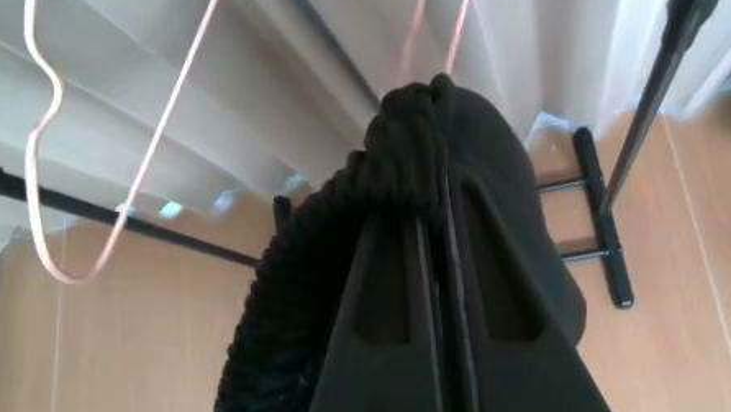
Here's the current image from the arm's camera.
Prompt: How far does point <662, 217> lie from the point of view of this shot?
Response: About 107.9 centimetres.

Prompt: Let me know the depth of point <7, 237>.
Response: Estimated at 154.3 centimetres.

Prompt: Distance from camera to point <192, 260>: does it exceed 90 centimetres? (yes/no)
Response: Yes

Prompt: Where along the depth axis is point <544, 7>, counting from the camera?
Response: It's about 78.5 centimetres away.

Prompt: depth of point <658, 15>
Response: 79.0 centimetres or so.

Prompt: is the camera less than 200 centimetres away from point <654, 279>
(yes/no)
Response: Yes

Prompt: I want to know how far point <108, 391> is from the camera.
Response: Close to 139.7 centimetres.

